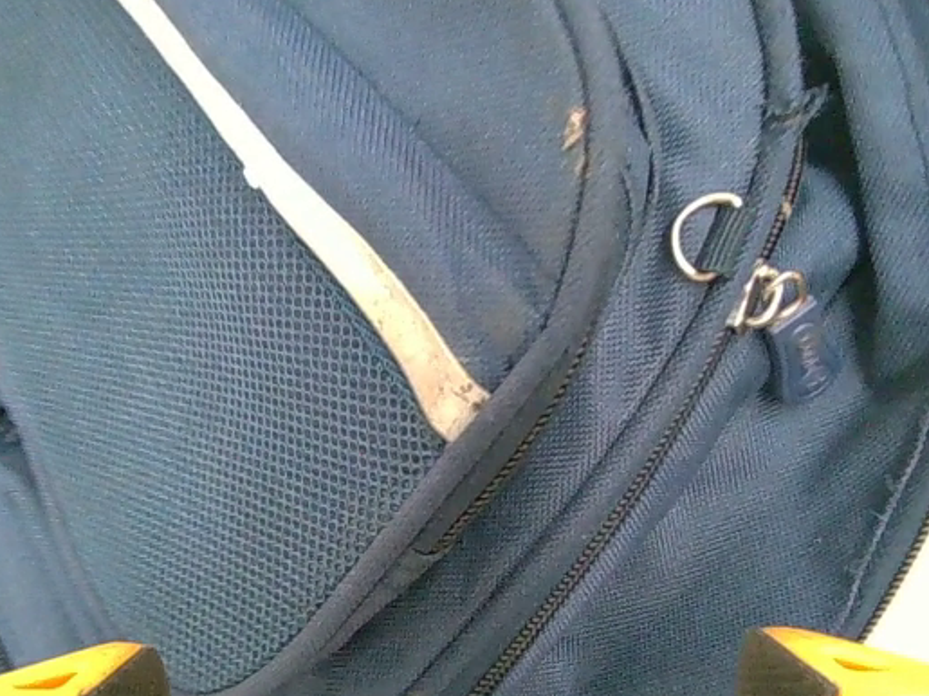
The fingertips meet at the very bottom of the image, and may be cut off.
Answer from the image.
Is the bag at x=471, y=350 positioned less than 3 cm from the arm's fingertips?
No

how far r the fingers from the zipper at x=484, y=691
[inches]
1.6 in

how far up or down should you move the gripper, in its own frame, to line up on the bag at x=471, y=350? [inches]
1.1 in up

